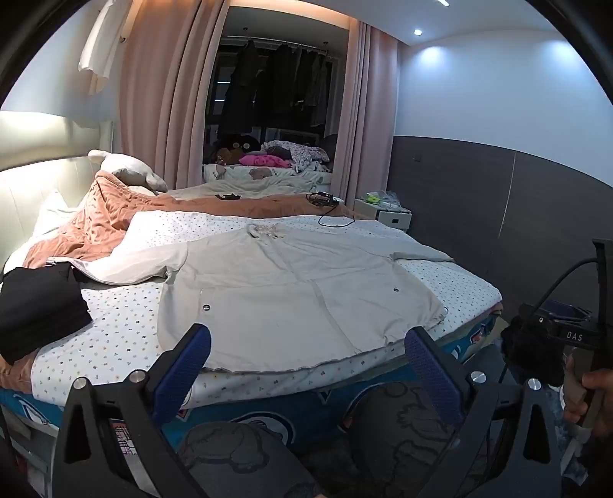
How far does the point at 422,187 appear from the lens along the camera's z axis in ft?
6.095

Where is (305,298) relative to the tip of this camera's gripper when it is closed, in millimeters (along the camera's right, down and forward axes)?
(2, 39, 312)

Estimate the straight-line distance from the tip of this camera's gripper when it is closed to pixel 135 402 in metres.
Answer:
0.097

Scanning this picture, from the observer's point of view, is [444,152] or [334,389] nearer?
[334,389]

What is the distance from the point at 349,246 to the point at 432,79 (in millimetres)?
2037

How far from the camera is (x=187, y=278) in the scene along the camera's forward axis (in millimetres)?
477

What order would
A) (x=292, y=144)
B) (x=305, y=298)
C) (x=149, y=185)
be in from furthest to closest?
(x=292, y=144)
(x=149, y=185)
(x=305, y=298)

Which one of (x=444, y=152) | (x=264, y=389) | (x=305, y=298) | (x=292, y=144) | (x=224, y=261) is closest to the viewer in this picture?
(x=264, y=389)

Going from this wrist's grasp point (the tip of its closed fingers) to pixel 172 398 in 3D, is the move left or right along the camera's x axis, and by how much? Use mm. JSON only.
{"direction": "left", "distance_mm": 48}

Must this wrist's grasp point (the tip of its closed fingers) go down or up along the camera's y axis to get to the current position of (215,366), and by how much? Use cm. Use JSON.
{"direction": "down", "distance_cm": 10.6}

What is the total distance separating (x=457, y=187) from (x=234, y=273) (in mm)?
1781

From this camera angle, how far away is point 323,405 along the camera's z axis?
399mm

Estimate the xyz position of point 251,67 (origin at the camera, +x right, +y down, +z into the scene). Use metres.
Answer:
(-0.485, -1.768, 1.635)

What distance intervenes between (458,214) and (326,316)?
168.3cm

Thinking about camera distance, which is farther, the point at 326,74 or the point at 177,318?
the point at 326,74

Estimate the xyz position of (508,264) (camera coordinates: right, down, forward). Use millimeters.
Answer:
(1379, 40, 1167)

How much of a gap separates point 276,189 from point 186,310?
1.125 metres

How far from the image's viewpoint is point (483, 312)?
556 millimetres

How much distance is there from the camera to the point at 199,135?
1.466 m

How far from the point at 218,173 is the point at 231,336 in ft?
5.452

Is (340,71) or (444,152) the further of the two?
(340,71)

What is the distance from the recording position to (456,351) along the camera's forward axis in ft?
1.940

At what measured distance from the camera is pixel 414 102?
1.763 metres

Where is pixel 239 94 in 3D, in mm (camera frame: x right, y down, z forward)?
(-600, -1514, 1753)

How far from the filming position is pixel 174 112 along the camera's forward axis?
1291 millimetres

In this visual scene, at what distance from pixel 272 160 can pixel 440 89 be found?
169.8 cm

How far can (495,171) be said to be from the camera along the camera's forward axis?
1181 millimetres
